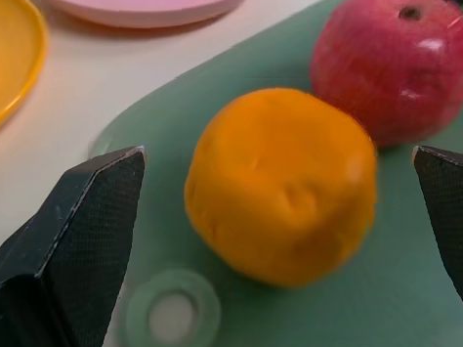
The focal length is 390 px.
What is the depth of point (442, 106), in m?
0.170
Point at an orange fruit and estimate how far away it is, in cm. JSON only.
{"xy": [279, 181], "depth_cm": 11.7}
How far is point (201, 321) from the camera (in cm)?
14.0
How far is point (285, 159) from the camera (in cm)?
12.2
